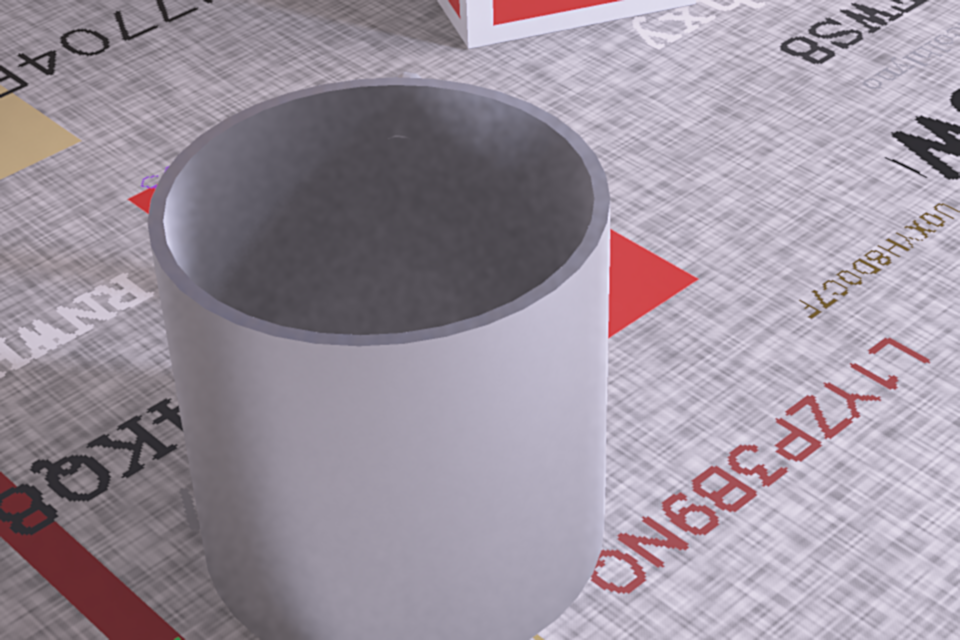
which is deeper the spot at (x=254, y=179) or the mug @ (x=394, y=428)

The spot at (x=254, y=179)

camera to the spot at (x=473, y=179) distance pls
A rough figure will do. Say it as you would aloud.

Thirty-nine centimetres

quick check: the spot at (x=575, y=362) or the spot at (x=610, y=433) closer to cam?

The spot at (x=575, y=362)

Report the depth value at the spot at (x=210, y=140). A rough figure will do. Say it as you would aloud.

Thirty-seven centimetres

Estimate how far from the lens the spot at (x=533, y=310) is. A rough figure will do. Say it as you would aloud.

Thirty-three centimetres

